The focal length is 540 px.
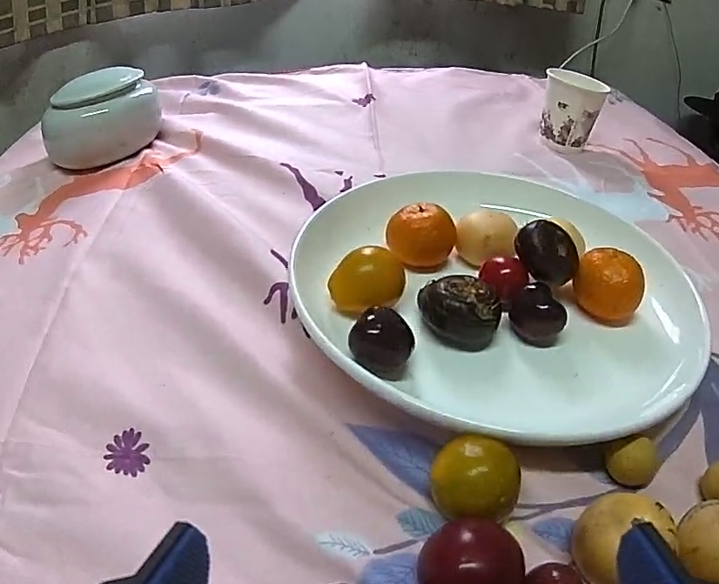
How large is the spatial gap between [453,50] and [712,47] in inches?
29.85

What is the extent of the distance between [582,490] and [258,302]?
214mm

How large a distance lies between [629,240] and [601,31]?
1083 millimetres

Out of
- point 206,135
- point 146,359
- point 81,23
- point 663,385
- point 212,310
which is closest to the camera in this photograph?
point 663,385

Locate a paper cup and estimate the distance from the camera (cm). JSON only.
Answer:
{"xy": [574, 107], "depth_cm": 51.3}

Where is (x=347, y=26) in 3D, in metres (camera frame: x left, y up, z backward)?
(0.039, 0.616, -1.130)

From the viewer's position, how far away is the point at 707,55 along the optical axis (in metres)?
1.17

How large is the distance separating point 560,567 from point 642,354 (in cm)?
16.6

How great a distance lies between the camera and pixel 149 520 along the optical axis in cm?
21.0

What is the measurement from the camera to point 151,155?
518 mm

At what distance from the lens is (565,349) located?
29.3 cm

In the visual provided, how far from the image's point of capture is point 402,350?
0.863 ft

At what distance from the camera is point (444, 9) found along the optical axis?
1121mm

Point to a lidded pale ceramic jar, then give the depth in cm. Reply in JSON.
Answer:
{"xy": [102, 116], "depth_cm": 48.7}

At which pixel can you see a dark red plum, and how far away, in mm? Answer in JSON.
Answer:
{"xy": [472, 570], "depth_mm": 163}

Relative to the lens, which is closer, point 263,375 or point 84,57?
point 263,375

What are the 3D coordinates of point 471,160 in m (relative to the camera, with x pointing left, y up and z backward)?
(-0.107, 0.132, -0.510)

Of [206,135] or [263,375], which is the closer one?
[263,375]

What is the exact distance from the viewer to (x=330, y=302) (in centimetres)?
30.8

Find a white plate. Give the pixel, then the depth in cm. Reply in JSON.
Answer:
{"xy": [585, 398], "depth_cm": 26.2}

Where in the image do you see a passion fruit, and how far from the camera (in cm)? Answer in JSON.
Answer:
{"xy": [460, 311], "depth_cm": 27.9}

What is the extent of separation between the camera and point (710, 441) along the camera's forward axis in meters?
0.24
